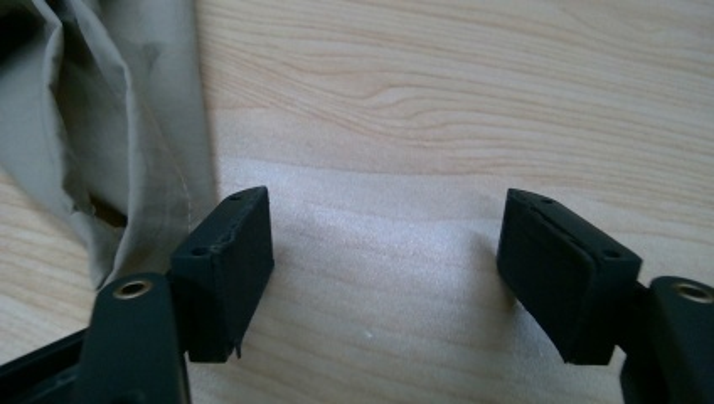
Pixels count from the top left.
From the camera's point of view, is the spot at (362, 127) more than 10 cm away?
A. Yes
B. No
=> A
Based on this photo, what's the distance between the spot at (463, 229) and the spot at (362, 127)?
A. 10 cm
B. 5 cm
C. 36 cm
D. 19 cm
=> B
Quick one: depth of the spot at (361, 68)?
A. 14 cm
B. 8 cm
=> A
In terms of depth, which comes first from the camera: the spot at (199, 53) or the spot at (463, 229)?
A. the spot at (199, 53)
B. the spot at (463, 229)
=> B
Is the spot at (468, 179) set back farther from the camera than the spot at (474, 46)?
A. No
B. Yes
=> A
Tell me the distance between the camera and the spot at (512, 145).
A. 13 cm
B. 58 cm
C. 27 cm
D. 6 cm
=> A
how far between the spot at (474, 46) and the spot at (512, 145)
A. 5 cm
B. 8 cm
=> A
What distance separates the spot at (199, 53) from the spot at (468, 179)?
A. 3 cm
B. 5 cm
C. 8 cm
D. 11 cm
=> D
